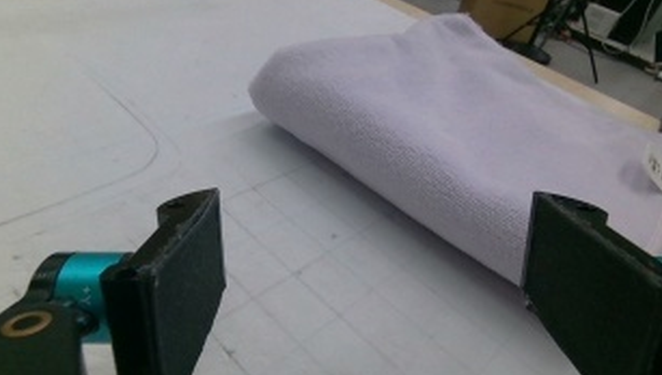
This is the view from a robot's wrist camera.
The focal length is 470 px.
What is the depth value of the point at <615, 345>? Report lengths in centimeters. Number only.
7.2
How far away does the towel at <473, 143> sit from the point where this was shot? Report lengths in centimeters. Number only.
21.7
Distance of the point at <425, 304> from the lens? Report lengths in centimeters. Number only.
17.8
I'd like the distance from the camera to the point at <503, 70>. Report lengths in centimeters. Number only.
29.6
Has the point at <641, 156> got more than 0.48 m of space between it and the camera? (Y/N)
N
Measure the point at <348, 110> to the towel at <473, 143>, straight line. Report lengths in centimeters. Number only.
6.0
